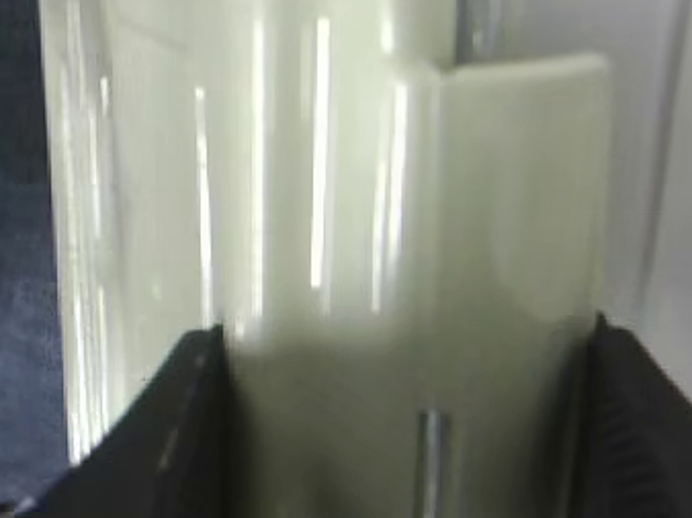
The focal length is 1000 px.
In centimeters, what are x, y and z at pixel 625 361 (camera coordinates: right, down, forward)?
(2.9, 1.1, 10.3)

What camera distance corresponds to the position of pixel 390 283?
92 mm

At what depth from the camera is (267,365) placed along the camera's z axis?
4.03 inches

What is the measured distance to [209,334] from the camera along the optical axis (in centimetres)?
11.2

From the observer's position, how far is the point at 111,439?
0.092 meters

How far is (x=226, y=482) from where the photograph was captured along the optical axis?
4.11 inches

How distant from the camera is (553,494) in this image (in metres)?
0.109

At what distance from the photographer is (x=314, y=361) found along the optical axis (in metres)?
0.098

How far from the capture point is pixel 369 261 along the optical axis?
3.62 inches

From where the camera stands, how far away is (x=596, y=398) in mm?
99
